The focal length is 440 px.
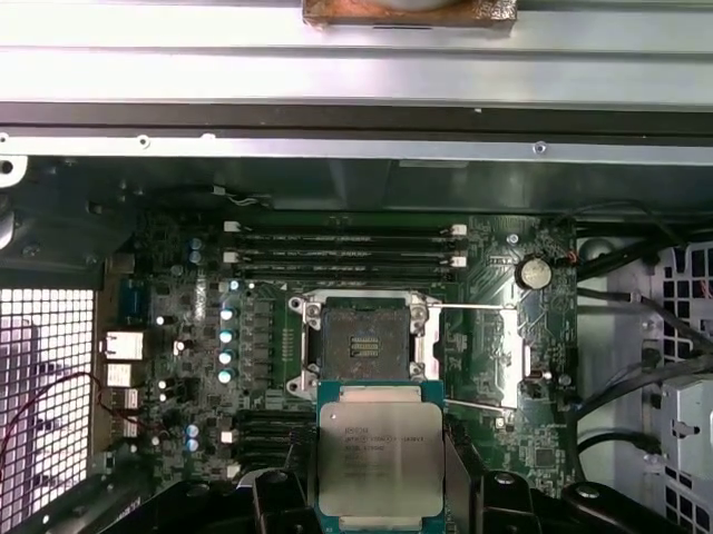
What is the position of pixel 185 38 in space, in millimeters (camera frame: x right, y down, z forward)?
(-125, -173, 325)

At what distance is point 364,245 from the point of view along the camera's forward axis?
29.9cm

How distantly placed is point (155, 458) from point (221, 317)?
105mm

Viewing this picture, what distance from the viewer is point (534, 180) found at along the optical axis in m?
0.217

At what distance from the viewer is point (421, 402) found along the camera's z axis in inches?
6.12

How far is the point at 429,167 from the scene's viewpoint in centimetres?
20.0

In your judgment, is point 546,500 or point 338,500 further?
point 338,500

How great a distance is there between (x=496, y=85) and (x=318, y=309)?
20.9cm

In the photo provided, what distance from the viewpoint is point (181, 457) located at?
29.5 centimetres

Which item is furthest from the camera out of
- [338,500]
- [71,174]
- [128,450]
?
[128,450]

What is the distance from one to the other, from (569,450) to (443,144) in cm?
24.0

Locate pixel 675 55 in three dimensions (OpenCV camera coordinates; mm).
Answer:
(234, -158, 319)

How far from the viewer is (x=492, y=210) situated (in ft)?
0.963

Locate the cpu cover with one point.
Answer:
(502,334)

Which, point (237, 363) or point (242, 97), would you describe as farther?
point (242, 97)

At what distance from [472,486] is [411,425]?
0.131 ft

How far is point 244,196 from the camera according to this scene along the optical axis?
0.275 m

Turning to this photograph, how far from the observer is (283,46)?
0.326 meters
